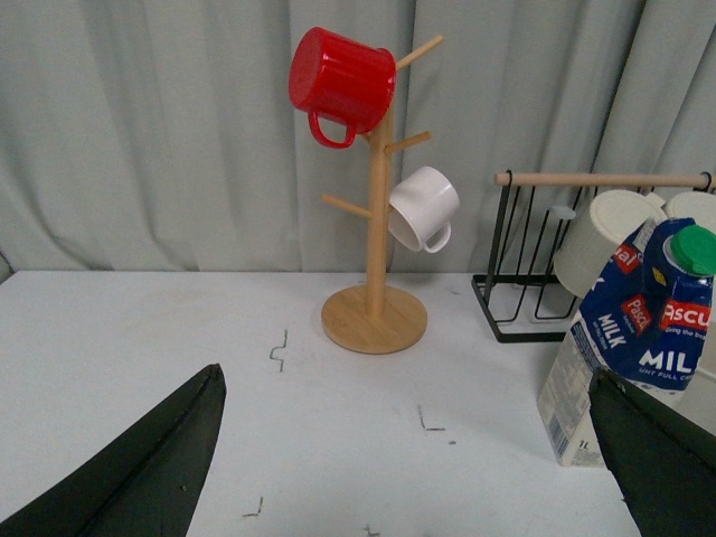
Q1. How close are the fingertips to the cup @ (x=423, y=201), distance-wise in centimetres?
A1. 38.0

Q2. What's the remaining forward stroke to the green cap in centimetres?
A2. 17.2

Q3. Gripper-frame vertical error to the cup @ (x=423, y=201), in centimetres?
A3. 9.6 down

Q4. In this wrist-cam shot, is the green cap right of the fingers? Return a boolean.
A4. true

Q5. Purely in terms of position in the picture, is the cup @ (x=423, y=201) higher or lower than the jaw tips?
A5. higher

